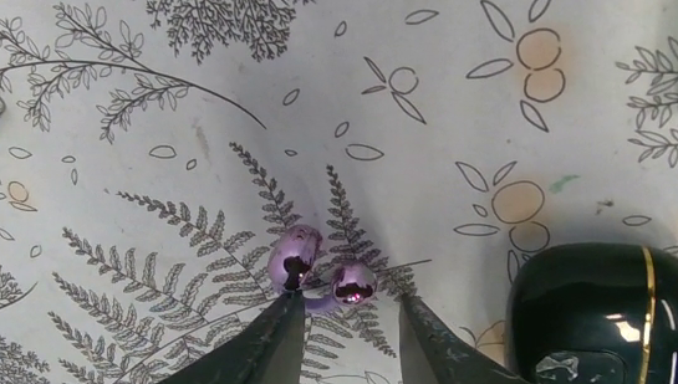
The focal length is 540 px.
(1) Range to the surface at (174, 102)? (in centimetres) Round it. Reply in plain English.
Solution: It's about 15 cm away.
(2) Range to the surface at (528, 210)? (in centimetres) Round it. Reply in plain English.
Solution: It's about 13 cm away.
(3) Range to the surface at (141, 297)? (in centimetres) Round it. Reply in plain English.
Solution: It's about 18 cm away.
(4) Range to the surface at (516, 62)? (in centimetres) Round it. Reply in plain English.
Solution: It's about 12 cm away.
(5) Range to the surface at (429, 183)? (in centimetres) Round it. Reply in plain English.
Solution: It's about 14 cm away.
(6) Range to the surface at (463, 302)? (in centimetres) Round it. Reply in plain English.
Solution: It's about 15 cm away.
